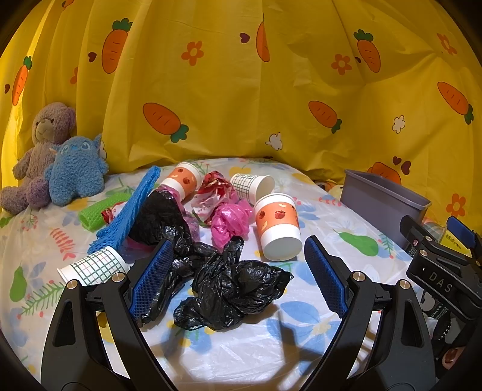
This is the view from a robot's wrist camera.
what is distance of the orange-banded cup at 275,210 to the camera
about 24.9 centimeters
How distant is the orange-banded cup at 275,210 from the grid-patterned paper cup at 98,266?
about 23.1 centimeters
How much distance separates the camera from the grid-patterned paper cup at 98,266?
about 13.6 centimeters
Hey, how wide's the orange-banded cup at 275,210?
about 5.7 centimeters
